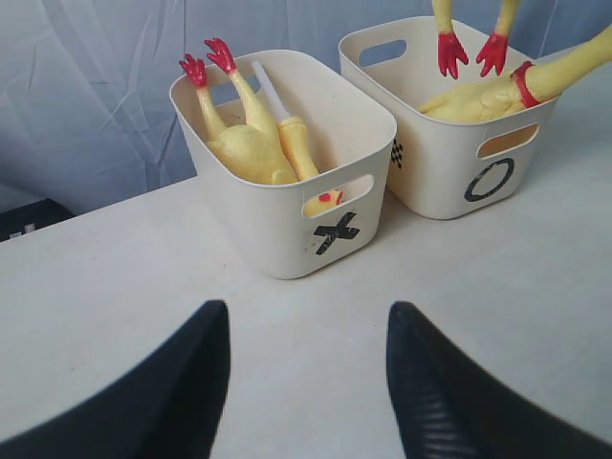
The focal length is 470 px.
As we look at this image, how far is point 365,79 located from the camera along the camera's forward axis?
1.785 feet

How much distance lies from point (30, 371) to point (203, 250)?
204 mm

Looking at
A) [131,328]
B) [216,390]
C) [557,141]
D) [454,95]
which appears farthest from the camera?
[557,141]

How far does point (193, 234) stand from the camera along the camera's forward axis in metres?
0.575

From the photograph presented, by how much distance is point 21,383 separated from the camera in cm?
44.0

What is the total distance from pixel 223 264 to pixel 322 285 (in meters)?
0.118

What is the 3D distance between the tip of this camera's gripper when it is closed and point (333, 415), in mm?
323

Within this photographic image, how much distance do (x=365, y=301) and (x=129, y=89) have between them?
468mm

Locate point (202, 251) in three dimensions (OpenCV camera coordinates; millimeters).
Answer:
(-121, 51, 553)

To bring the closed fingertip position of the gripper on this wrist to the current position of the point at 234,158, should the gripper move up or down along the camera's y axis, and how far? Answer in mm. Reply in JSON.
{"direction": "up", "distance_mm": 85}

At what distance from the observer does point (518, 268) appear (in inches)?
20.27

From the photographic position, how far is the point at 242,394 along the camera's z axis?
1.391 feet

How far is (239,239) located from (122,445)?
0.467 metres

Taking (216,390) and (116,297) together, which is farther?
(116,297)

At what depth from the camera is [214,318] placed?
103 millimetres

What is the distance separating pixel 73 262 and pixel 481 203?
19.13 inches

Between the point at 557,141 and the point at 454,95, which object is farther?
the point at 557,141

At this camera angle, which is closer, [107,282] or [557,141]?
[107,282]

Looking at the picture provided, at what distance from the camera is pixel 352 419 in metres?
0.404

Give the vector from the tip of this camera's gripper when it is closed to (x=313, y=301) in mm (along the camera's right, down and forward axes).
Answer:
(6, 66, 374)

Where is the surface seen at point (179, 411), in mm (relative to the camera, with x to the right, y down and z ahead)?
(-21, 34, 79)

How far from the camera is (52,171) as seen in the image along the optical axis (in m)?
0.757

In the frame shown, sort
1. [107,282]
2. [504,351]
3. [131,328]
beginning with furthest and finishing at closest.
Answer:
[107,282] → [131,328] → [504,351]

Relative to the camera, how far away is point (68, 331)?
0.480 metres

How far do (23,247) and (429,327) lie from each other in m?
0.594

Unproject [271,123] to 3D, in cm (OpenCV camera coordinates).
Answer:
(-3.9, -9.5, 53.0)

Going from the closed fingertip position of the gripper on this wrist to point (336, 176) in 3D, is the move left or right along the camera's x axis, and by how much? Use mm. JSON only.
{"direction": "right", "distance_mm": 26}
